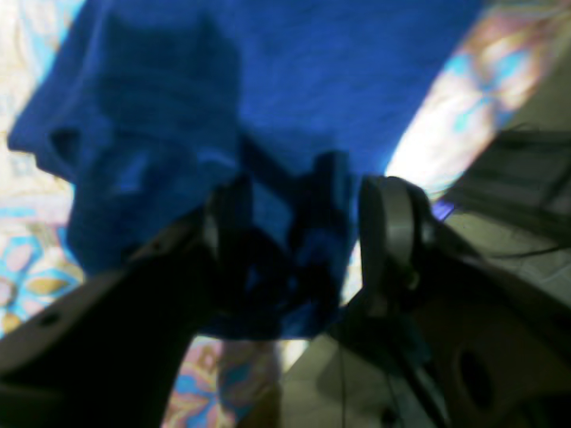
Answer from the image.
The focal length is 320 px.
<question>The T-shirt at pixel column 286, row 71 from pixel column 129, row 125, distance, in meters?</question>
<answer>about 0.08 m</answer>
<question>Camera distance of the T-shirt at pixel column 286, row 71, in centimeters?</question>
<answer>about 17 cm</answer>
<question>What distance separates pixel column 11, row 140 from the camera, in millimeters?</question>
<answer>about 157 mm</answer>
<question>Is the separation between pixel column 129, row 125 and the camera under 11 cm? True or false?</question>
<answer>false</answer>
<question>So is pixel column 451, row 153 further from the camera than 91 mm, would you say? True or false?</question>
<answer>true</answer>
